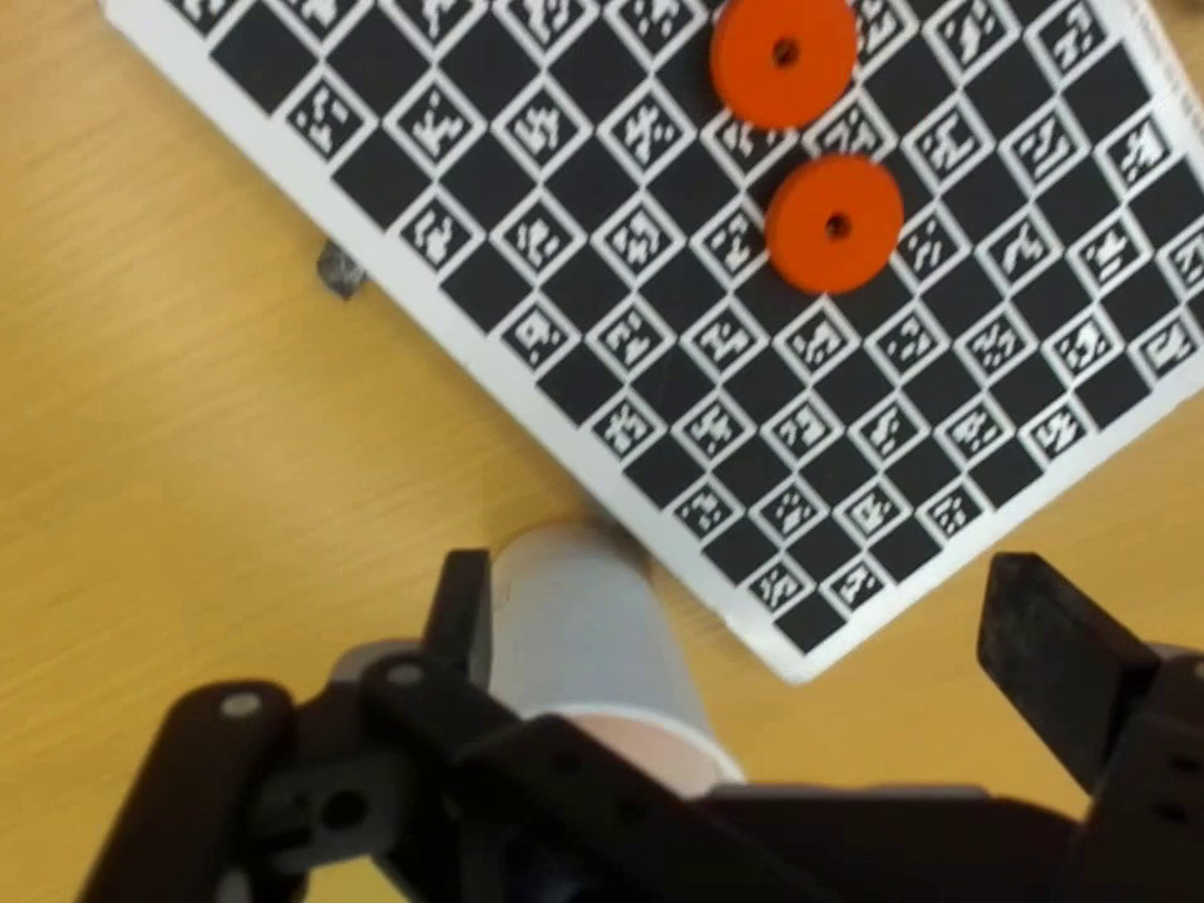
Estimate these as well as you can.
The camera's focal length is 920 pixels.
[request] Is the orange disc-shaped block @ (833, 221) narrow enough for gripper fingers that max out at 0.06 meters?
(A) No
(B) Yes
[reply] B
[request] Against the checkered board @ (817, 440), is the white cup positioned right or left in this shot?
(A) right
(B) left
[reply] B
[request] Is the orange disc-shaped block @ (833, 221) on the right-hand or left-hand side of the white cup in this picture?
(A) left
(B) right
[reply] B
